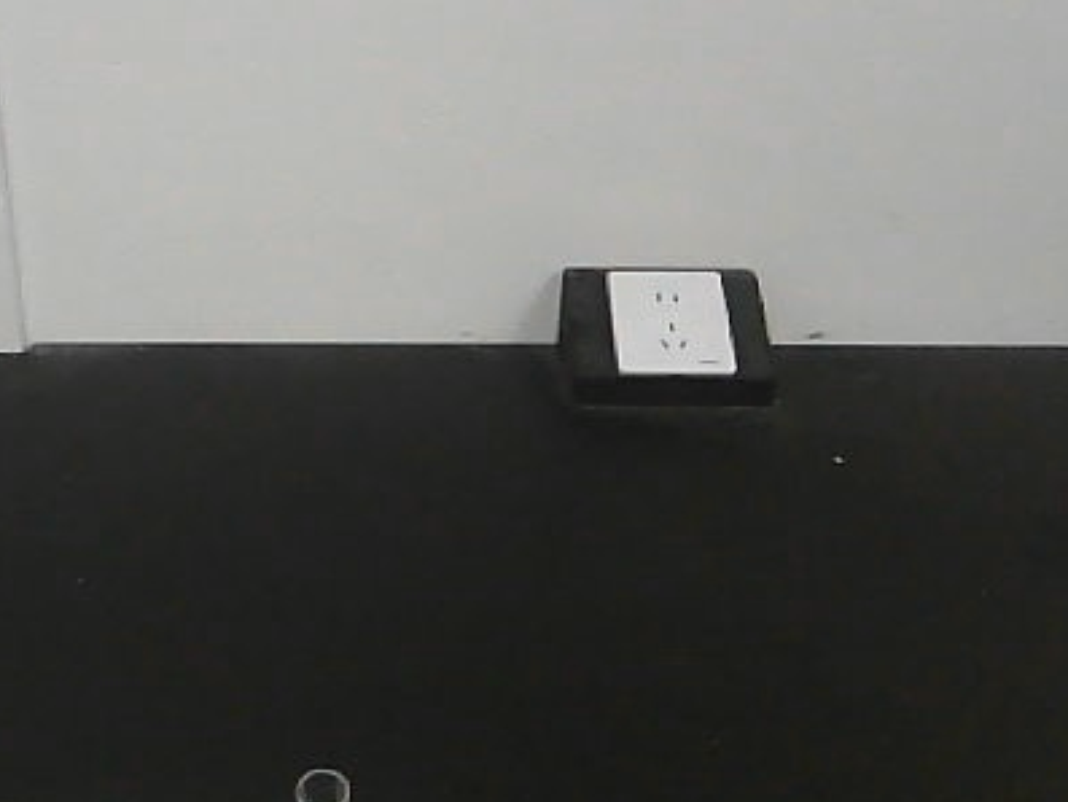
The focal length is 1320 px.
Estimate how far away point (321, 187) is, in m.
1.00
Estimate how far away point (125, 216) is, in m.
1.01
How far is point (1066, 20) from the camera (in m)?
0.94
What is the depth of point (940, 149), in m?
0.99
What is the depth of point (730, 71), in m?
0.96
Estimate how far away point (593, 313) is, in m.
0.99
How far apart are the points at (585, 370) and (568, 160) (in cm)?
15.6
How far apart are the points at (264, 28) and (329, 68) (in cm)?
5.5
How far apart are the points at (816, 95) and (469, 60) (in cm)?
25.6
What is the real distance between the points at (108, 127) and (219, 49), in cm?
10.2
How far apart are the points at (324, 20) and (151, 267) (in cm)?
24.0
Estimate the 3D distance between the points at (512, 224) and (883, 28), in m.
0.30
